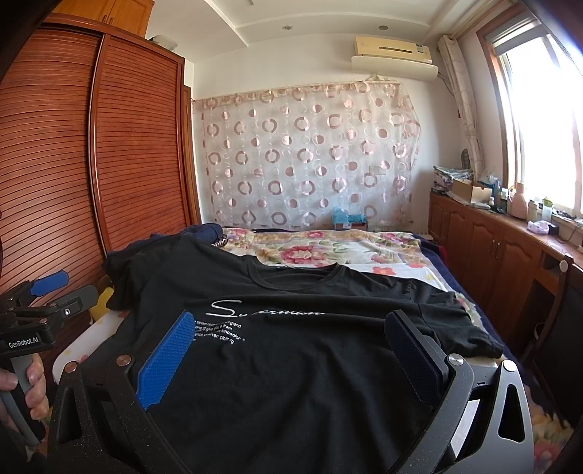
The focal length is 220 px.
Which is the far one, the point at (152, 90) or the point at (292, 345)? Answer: The point at (152, 90) is the farther one.
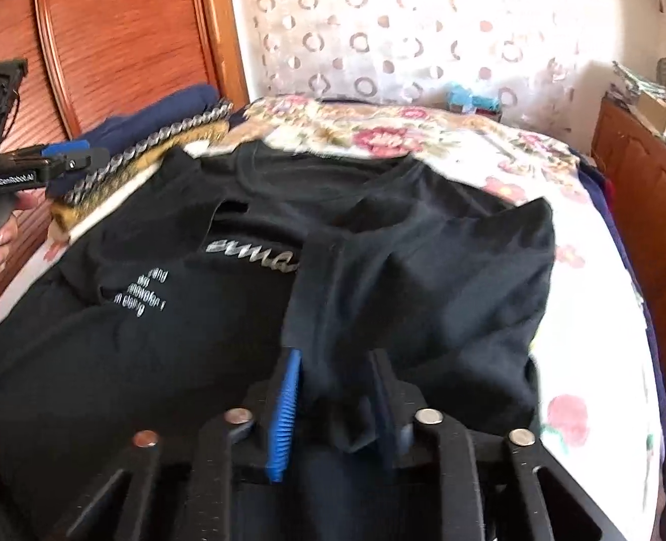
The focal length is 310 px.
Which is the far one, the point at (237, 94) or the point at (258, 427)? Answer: The point at (237, 94) is the farther one.
